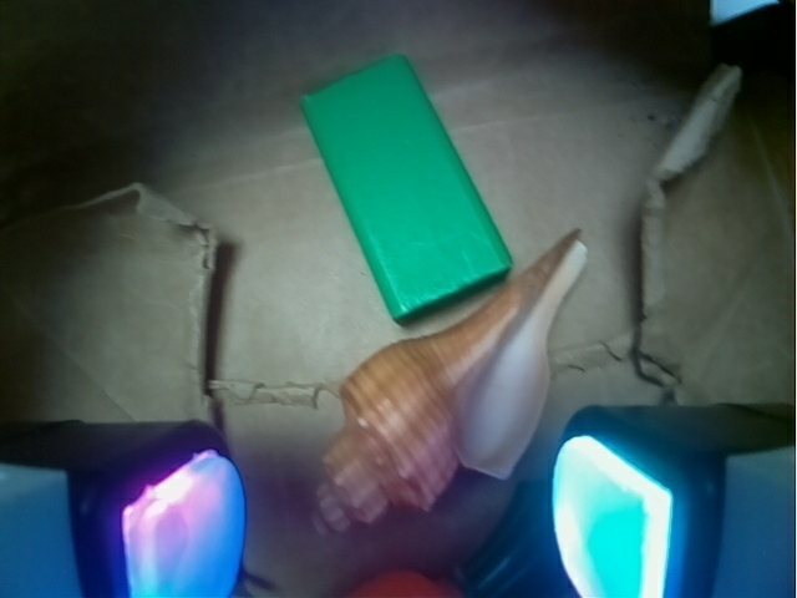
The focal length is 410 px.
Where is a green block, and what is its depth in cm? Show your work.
Pixel: (432, 246)
Opposite edges: (347, 211), (460, 160)
Apparent size = √((460 − 347)² + (211 − 160)²) = 124 px
Real size ≈ 2.9 cm
Depth = focal length × real size / apparent size = 410 × 2.9 / 124 = 9.6 cm
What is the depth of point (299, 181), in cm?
11.2
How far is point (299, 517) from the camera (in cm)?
9.9
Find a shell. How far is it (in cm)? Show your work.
Pixel: (452, 398)
Opposite edges: (422, 337), (507, 475)
Apparent size = √((507 − 422)² + (475 − 337)²) = 162 px
Real size ≈ 3.1 cm
Depth = focal length × real size / apparent size = 410 × 3.1 / 162 = 7.8 cm
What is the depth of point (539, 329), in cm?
9.3
